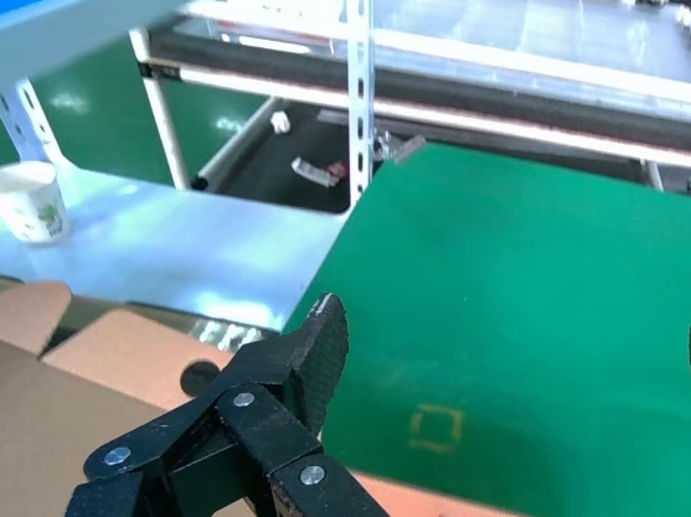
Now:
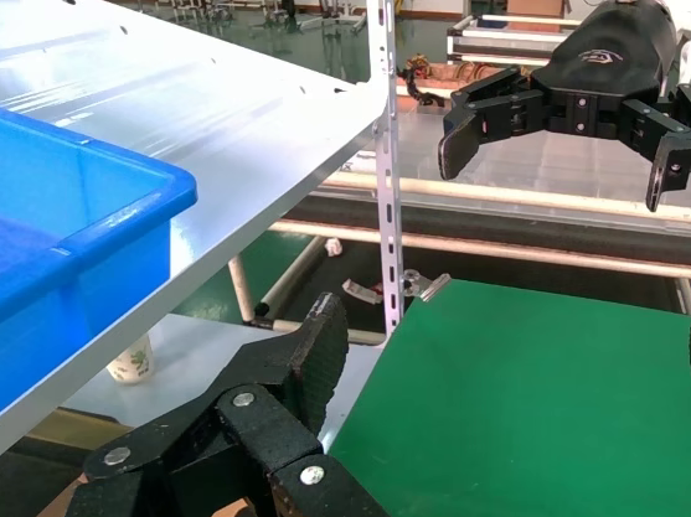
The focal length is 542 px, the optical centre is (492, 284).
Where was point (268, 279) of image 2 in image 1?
[203, 163]
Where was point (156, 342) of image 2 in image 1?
[71, 202]
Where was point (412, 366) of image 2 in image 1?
[387, 229]
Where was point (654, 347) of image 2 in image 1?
[652, 223]
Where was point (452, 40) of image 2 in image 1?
out of view
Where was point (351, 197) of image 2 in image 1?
[305, 51]
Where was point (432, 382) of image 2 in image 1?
[411, 247]
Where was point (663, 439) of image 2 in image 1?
[666, 314]
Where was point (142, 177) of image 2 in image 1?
out of view
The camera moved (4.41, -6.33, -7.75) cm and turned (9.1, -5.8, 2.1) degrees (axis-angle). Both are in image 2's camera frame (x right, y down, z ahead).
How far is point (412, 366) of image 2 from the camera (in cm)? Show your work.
In image 1: (387, 229)
Lens distortion: small
Without the rotation = (387, 229) rotated by (-9.1, 5.8, -2.1) degrees = (443, 318)
Shift in y = 318 - 366 = -48 px
Pixels from centre = 318 - 284 = 34 px
Depth = (focal length * move down - pixels from centre * move ahead) / shift = (542 * (-6.33) - 34 * (-7.75)) / (-48) = (-3430.86 - (-263.5)) / (-48) = -3167.36 / (-48) = 66.0 cm
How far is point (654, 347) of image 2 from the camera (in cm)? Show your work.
In image 1: (652, 223)
Lens distortion: small
Without the rotation = (652, 223) rotated by (-9.1, 5.8, -2.1) degrees = (712, 302)
Shift in x = 712 - 654 = 58 px
Pixels from centre = 712 - 492 = 220 px
Depth = (focal length * move right - pixels from centre * move ahead) / shift = (542 * 4.41 - 220 * (-7.75)) / 58 = (2390.22 - (-1705)) / 58 = 4095.22 / 58 = 70.6 cm
